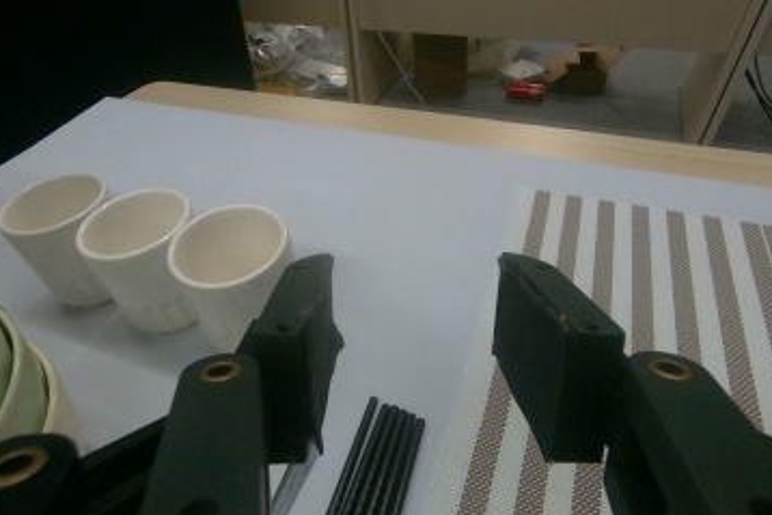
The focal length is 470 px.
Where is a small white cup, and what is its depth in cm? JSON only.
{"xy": [229, 257], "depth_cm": 27.4}
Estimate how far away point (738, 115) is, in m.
1.650
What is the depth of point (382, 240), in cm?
33.5
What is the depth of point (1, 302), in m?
0.324
